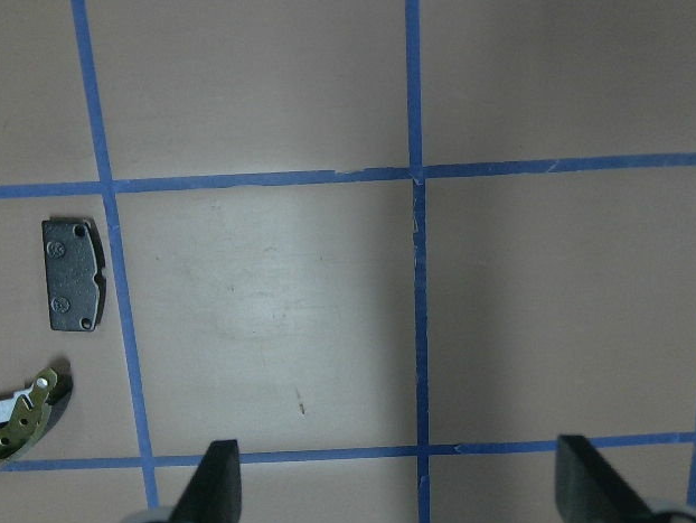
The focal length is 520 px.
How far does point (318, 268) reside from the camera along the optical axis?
41.5cm

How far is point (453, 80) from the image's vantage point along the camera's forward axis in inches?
15.07

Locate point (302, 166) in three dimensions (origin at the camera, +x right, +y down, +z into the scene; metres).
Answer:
(-0.035, -0.073, 0.398)

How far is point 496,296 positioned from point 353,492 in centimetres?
21.5

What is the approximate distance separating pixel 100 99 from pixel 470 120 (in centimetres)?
27.7

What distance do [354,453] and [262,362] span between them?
114mm

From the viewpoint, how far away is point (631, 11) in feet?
1.216

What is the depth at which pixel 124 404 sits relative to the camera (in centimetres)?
44.3

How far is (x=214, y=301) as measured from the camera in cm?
42.2

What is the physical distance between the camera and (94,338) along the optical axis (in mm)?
430

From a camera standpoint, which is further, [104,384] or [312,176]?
[104,384]

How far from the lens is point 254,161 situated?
397mm

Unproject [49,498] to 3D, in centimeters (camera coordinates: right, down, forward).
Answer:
(-26.6, 21.2, 46.4)

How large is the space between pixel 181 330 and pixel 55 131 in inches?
7.08

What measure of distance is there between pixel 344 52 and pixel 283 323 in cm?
21.4

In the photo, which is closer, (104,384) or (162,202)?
(162,202)

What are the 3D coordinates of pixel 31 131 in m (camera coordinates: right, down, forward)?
(-0.239, -0.098, 0.394)

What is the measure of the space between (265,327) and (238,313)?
0.081 feet

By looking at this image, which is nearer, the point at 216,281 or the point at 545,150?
the point at 545,150

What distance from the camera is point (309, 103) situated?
388 millimetres

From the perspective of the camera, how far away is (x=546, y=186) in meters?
0.399
